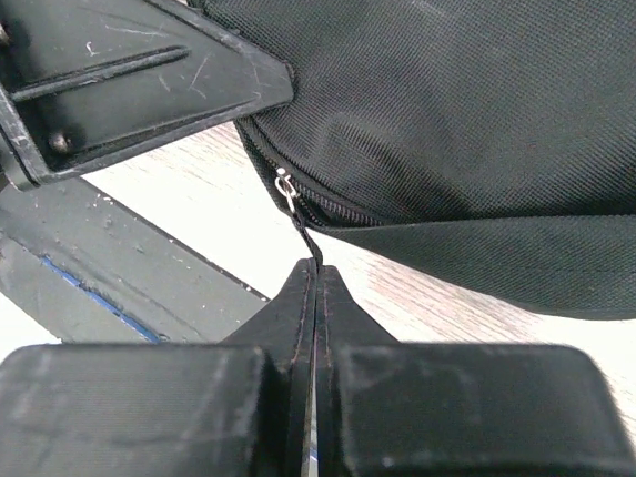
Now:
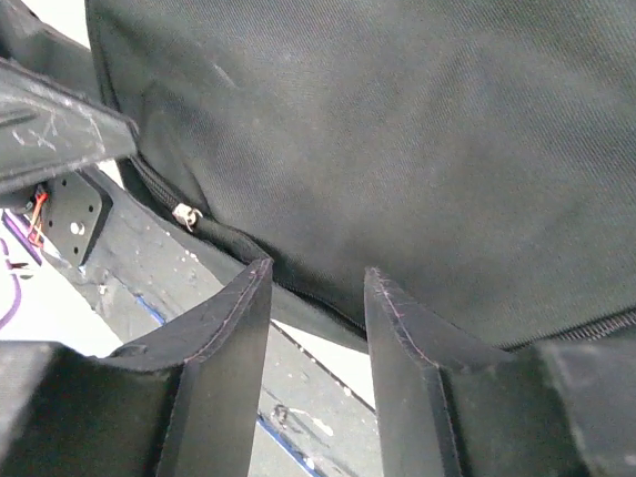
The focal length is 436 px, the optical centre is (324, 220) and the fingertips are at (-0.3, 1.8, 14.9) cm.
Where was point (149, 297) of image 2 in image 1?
[57, 257]
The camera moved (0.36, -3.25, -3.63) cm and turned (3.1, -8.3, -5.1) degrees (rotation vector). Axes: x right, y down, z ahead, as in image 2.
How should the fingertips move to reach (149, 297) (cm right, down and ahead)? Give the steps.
Match in image 1: (57, 257)
Lens distortion: small
Without the rotation = (57, 257) rotated by (-3.1, 8.3, 5.1) degrees = (133, 258)
Parallax in y = 258 - 297 = -39 px
Pixels from centre = 258 - 220 = 38 px
Depth = (focal length · move down - pixels from centre · move ahead) / parallax = (436 · (-3.25) - 38 · (-3.63)) / (-39) = (-1417 - (-137.94)) / (-39) = -1279.06 / (-39) = 32.8 cm
Right of the camera ≈ -13.3 cm
Down from the camera ≈ 5.9 cm
From the fingertips = (right, down, depth) - fingertips = (-13.3, 5.9, 32.8) - (-0.3, 1.8, 14.9) = (-13.0, 4.1, 17.9) cm
Is that point where the fingertips would close? no
